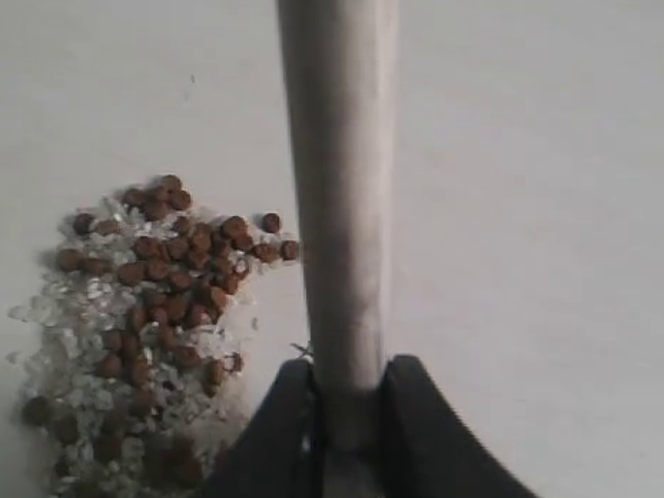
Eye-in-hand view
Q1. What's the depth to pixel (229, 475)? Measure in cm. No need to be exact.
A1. 8 cm

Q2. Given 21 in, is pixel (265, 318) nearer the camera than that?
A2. Yep

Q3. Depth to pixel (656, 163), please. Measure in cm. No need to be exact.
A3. 36 cm

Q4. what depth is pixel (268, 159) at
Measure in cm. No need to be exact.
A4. 28 cm

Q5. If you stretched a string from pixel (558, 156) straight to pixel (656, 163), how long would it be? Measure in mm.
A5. 59 mm

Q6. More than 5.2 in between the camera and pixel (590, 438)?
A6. Yep

